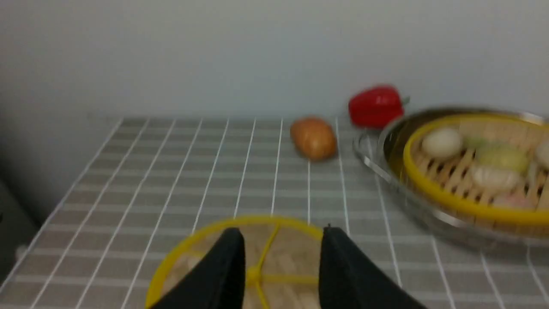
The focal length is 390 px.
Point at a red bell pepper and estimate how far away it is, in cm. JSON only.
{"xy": [376, 104], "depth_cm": 59.5}
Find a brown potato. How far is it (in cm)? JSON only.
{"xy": [311, 132], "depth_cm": 54.7}
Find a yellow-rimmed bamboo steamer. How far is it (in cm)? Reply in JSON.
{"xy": [437, 173], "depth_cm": 49.3}
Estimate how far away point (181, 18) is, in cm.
58.4
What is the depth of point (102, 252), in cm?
45.1
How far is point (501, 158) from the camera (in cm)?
47.1
